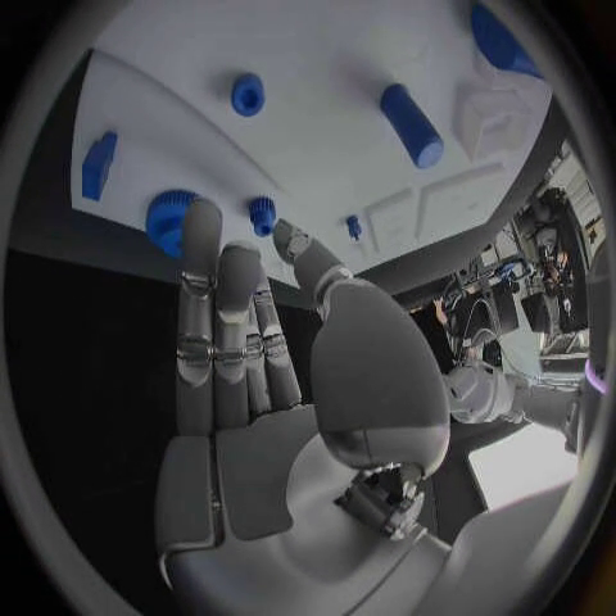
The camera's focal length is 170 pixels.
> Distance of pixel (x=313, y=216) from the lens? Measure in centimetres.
16.0 cm
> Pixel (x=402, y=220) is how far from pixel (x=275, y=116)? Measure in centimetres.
16.9 cm
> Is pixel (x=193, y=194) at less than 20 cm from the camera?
yes
